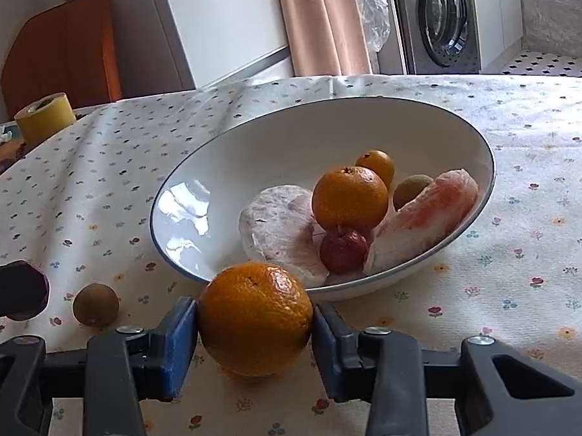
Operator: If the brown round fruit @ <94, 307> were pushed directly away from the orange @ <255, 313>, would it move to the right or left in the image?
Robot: left
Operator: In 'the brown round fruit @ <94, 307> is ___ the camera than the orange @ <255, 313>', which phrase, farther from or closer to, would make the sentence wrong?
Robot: closer to
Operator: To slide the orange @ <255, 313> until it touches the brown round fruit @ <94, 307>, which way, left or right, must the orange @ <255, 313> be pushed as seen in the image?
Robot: left
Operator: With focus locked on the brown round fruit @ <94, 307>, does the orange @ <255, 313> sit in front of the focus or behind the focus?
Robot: in front of the focus
